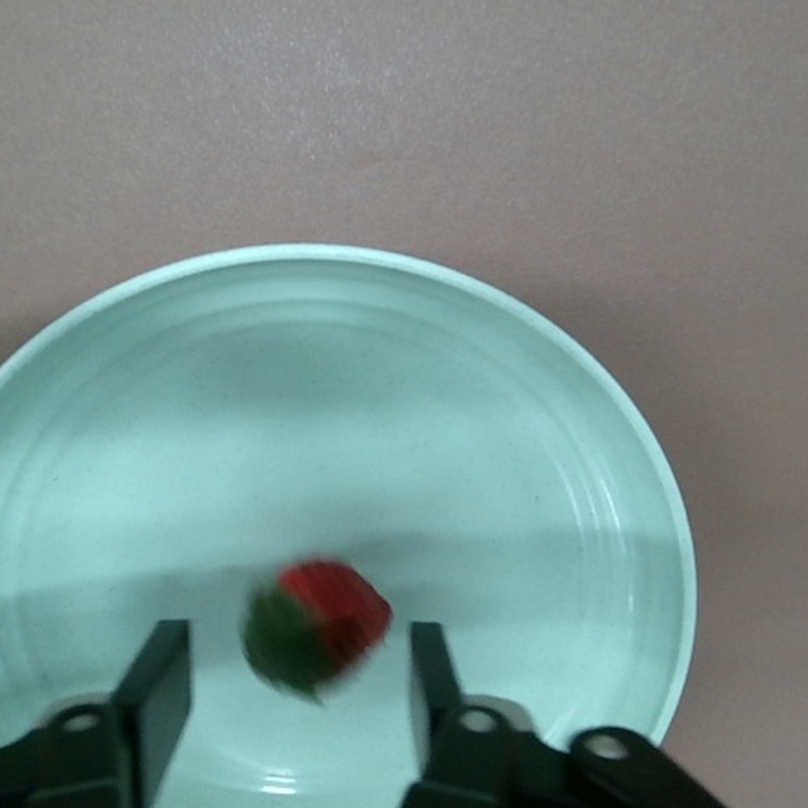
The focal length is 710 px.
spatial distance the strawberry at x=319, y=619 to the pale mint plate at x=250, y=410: 2.2 inches
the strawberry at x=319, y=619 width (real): 1.4 inches
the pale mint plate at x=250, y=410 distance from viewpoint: 7.2 inches
